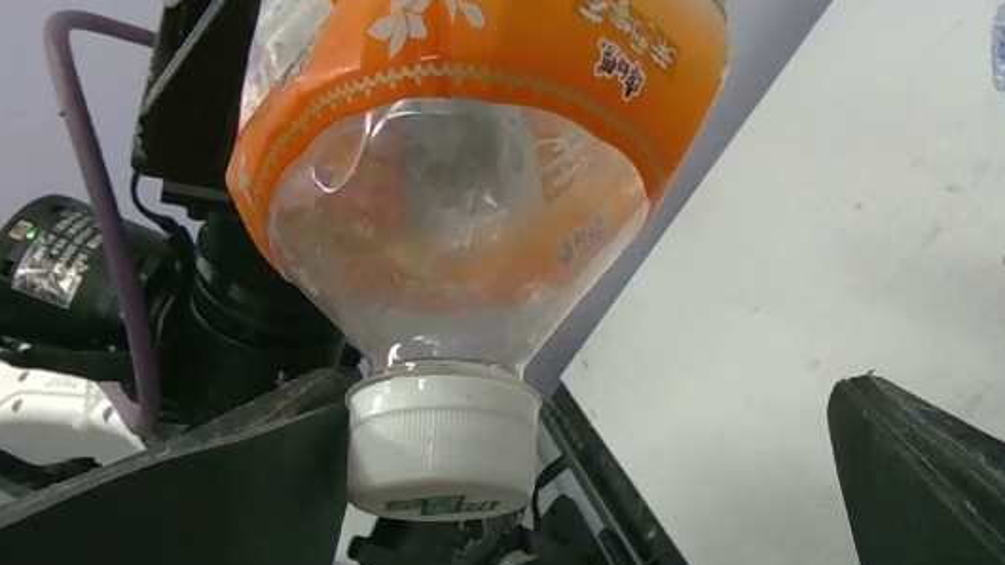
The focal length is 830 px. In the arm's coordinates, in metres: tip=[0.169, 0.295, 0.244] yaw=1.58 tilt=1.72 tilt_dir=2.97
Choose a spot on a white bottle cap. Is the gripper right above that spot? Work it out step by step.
White bottle cap: at (442, 421)
Going straight down, the gripper lands at: (595, 387)
Gap right in the picture ≈ -0.003 m
Gap up in the picture ≈ -0.023 m
Picture right, in the arm's axes = (cos(yaw), sin(yaw)) = (cos(1.58), sin(1.58)) = (-0.009, 1.000)
Picture up, in the arm's axes = (-sin(yaw), cos(yaw)) = (-1.000, -0.009)
Move = gap right × picture right + gap up × picture up = -0.003 × (-0.009, 1.000) + (-0.023) × (-1.000, -0.009) = (0.023, -0.003) m
New position = tip + move = (0.169, 0.295) + (0.023, -0.003) = (0.192, 0.292) m
Length of the move = √(0.023² + (-0.003)²) = 0.023 m
Lined up (within 0.02 m)? 0.023 ≥ 0.02, so no
